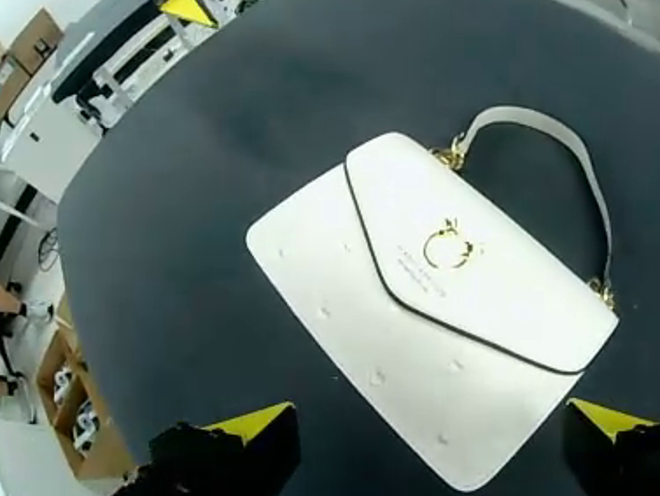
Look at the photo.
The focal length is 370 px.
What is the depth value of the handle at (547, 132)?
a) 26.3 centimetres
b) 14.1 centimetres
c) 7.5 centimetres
a)

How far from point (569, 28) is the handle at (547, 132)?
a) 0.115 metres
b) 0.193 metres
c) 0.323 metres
b)

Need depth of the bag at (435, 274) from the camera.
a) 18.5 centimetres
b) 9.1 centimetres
a)

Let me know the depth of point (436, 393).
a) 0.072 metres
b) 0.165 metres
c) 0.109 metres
b)

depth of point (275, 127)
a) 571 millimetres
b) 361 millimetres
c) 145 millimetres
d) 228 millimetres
b)

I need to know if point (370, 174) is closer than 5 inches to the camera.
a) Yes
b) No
b)

